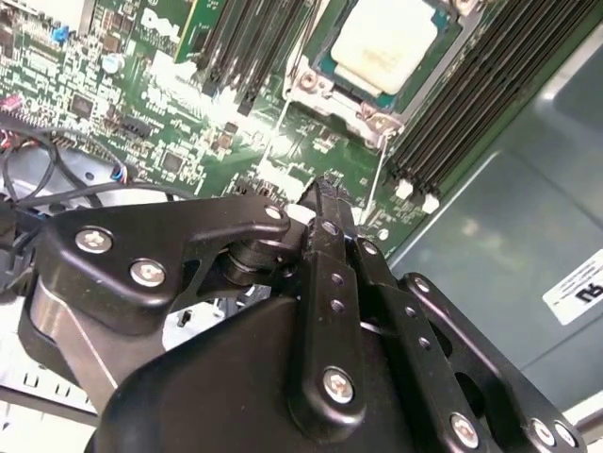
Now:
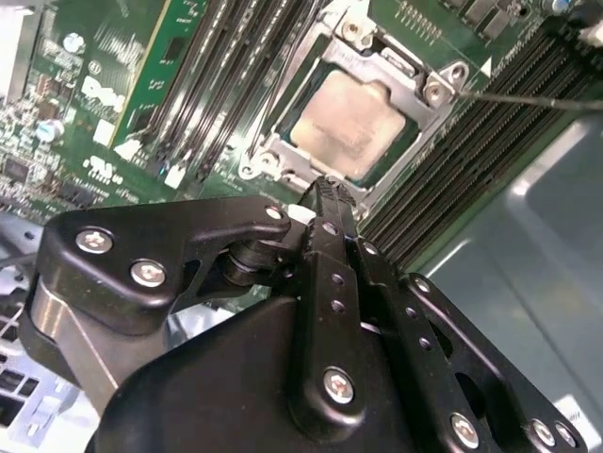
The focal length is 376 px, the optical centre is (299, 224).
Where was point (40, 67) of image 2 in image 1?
[105, 2]
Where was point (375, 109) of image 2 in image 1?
[408, 21]
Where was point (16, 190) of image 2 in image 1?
[82, 126]
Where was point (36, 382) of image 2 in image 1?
hidden
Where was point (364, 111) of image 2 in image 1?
[398, 24]
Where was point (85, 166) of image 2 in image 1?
[143, 98]
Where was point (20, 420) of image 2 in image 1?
hidden
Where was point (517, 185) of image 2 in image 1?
[545, 93]
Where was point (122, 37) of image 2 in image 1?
out of view
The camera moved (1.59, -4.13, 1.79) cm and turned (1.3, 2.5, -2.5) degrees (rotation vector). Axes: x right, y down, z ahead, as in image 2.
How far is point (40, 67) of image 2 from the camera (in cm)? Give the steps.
Match in image 1: (105, 2)
Lens distortion: small
Without the rotation = (105, 2) rotated by (-1.3, -2.5, 2.5) degrees = (96, 0)
Parallax in y = 0 - 67 = -67 px
Pixels from centre = 0 - 224 = -224 px
Depth = (focal length * move down - pixels from centre * move ahead) / parallax = (376 * (-4.13) - (-224) * 1.79) / (-67) = (-1552.88 - (-400.96)) / (-67) = -1151.92 / (-67) = 17.2 cm
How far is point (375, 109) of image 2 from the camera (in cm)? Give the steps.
Match in image 1: (408, 21)
Lens distortion: small
Without the rotation = (408, 21) rotated by (-1.3, -2.5, 2.5) degrees = (398, 39)
Parallax in y = 39 - 109 = -70 px
Pixels from centre = 39 - 224 = -185 px
Depth = (focal length * move down - pixels from centre * move ahead) / parallax = (376 * (-4.13) - (-185) * 1.79) / (-70) = (-1552.88 - (-331.15)) / (-70) = -1221.73 / (-70) = 17.5 cm
